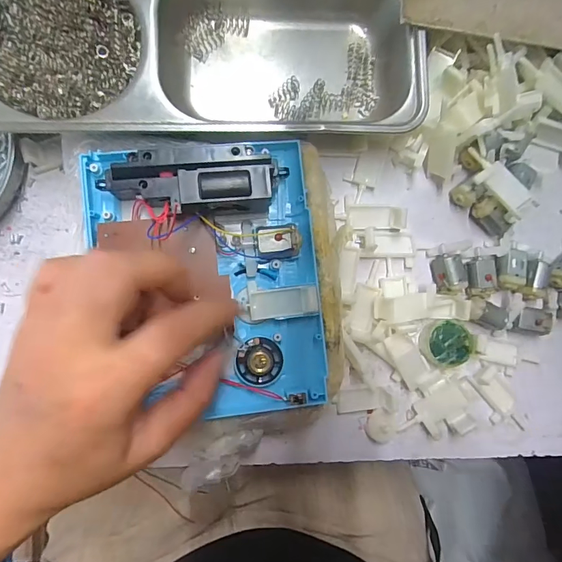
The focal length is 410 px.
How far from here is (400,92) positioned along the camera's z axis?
10.48 inches

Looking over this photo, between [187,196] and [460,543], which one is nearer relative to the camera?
[187,196]

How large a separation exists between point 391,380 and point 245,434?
0.371 feet

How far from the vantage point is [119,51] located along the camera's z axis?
0.811 ft

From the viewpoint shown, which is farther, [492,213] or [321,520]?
[321,520]

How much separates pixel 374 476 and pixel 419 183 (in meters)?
0.267

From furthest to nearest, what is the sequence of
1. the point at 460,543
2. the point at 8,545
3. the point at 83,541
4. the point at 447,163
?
the point at 460,543
the point at 83,541
the point at 447,163
the point at 8,545

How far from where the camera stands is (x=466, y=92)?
28.0 centimetres

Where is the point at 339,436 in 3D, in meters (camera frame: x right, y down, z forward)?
(0.042, 0.112, 0.291)

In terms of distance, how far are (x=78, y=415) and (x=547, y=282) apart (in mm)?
303

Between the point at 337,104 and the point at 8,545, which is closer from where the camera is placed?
the point at 8,545

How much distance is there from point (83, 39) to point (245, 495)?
1.175 feet

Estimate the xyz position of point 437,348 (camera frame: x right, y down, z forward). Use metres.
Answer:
(0.109, 0.047, 0.283)

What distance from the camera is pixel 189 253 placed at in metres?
0.246

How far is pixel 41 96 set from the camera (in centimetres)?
23.9

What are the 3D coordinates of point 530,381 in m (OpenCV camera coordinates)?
(0.188, 0.076, 0.306)

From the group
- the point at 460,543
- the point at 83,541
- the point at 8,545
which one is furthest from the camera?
the point at 460,543

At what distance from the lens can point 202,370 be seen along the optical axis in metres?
0.206

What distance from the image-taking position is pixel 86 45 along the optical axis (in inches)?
9.59

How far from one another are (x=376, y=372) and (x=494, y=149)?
177 mm

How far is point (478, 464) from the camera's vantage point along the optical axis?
0.615 meters

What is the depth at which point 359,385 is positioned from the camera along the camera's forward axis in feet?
0.947

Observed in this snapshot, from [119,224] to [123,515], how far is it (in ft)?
0.775
